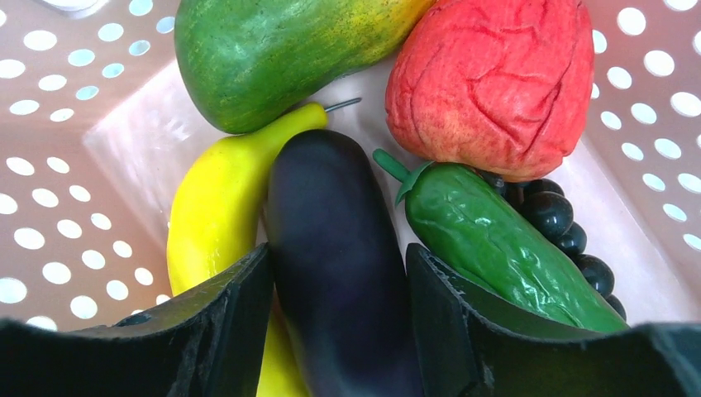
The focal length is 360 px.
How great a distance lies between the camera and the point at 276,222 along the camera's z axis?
0.13m

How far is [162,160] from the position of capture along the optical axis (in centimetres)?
17.2

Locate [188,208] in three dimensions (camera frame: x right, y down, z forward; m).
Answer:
(-0.062, 0.003, 0.136)

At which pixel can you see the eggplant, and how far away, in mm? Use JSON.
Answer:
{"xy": [331, 207], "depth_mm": 124}

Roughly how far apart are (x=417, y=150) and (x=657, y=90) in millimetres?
77

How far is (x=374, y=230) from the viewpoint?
4.96 inches

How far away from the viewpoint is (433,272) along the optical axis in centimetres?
10.9

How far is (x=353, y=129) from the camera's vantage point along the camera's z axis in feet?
0.54

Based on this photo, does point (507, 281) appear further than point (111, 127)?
No

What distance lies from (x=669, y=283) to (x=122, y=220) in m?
0.26

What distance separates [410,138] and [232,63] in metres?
0.06

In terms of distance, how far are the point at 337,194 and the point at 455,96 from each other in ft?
0.17

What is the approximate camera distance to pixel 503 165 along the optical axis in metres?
0.11

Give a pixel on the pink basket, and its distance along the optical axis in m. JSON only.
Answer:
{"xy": [50, 165], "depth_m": 0.146}

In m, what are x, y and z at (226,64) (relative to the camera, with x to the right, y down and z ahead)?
(-0.041, -0.046, 0.119)

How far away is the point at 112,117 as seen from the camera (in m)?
0.17

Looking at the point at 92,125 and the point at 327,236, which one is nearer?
the point at 327,236

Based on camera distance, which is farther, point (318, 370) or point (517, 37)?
point (318, 370)

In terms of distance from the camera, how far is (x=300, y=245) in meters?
0.12
